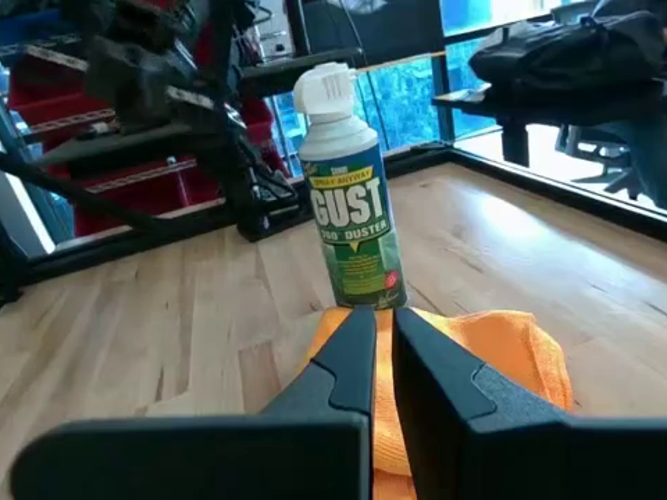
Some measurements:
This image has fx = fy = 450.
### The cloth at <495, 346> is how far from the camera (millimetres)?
304 mm

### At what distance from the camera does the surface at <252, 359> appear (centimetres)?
38.9 cm

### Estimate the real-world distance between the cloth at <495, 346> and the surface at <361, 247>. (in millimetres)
134 mm

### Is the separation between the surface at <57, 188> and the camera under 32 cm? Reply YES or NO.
NO

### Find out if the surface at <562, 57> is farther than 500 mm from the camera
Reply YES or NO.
YES

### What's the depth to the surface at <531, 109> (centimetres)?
117.5 cm

